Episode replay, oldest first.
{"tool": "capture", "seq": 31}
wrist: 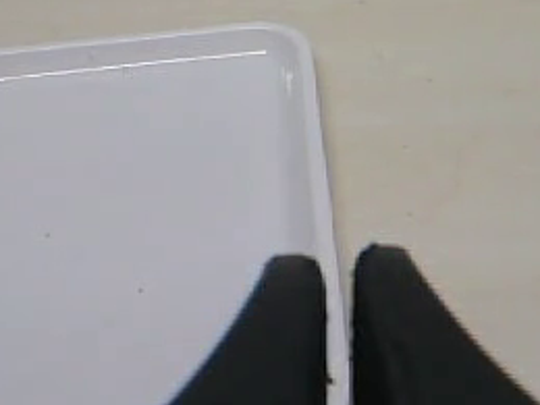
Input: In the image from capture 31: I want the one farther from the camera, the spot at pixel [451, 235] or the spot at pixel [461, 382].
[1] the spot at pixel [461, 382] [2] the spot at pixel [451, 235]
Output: 2
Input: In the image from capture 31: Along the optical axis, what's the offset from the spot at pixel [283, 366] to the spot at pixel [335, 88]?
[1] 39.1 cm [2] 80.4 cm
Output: 1
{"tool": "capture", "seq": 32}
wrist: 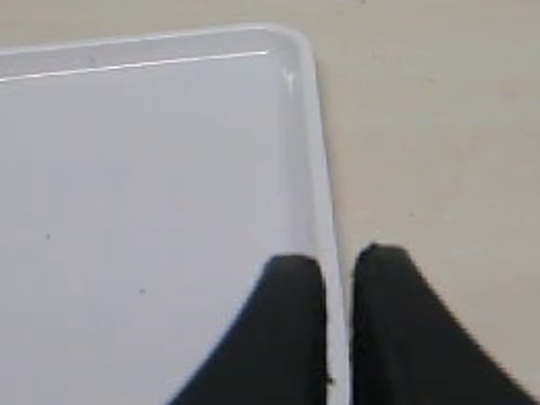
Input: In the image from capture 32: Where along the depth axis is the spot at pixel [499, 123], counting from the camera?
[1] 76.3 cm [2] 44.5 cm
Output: 2
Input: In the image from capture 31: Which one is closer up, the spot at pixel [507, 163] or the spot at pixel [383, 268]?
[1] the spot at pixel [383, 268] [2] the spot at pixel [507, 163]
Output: 1
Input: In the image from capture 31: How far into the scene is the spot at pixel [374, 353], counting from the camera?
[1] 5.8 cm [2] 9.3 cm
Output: 2
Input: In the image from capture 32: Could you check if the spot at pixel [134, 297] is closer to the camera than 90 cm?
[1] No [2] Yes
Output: 2
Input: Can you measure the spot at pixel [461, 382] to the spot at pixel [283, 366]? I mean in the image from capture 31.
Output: 1.5 cm
